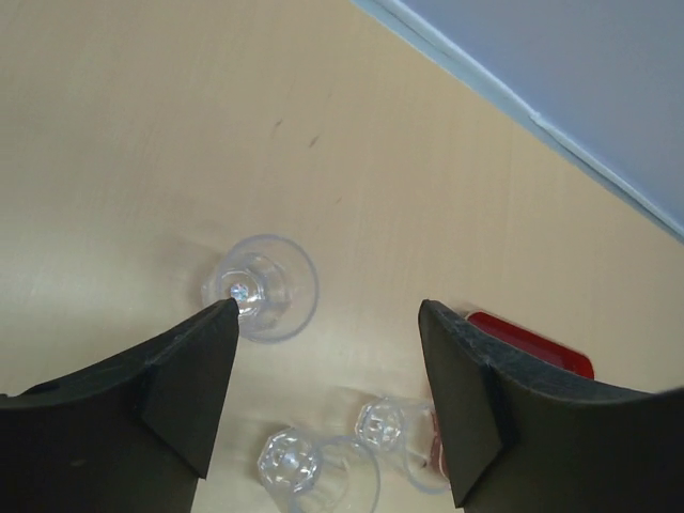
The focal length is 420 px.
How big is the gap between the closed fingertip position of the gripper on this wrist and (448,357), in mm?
50

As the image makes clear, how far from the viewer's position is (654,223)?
716 mm

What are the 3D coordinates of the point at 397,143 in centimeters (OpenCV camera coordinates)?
(5.0, -11.4, 40.2)

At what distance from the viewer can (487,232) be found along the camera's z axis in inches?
18.06

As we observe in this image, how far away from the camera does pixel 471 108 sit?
472mm

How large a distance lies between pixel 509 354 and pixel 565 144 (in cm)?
58.9

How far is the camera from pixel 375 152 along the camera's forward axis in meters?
0.387

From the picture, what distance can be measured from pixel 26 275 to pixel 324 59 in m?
0.283

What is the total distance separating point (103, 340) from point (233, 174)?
142 millimetres

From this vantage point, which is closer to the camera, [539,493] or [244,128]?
[539,493]

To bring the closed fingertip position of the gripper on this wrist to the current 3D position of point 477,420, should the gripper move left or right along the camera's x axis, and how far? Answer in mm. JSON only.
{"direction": "right", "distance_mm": 35}

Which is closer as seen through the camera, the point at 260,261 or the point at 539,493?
the point at 539,493

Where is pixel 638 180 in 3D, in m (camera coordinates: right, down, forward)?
(0.459, -0.129, 0.647)

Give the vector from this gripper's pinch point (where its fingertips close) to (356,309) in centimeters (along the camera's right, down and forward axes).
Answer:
(1.6, 2.3, 20.4)

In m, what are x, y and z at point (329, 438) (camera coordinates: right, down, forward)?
(-0.012, 0.137, 0.324)

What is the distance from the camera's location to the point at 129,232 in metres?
0.268

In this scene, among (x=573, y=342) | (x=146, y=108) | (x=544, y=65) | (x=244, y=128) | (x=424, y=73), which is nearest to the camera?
(x=146, y=108)

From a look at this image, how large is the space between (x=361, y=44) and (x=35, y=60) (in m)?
0.263

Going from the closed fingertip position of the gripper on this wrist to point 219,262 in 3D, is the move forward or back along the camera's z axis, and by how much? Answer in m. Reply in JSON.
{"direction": "forward", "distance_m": 0.147}

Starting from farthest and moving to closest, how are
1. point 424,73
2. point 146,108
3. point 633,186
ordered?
point 633,186
point 424,73
point 146,108

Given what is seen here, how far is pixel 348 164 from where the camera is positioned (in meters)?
0.369

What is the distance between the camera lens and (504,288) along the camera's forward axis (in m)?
0.461

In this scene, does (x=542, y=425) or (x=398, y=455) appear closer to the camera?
(x=542, y=425)

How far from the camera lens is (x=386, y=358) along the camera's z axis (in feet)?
1.191

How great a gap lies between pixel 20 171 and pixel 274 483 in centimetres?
25.9

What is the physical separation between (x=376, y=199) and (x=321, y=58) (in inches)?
5.26

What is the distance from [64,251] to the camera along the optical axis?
0.814ft
